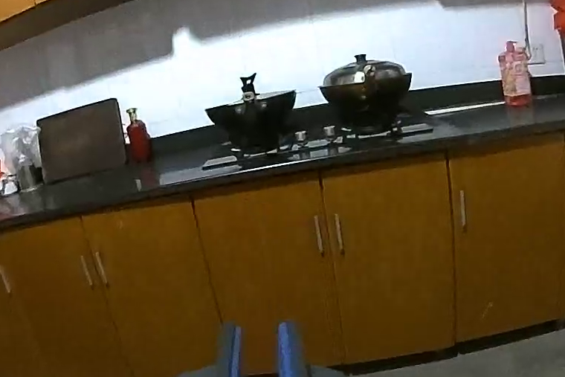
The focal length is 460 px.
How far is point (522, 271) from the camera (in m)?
1.323
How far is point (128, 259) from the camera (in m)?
1.431
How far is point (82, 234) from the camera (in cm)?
142.1
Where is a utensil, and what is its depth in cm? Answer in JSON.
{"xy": [365, 93], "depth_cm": 141.5}
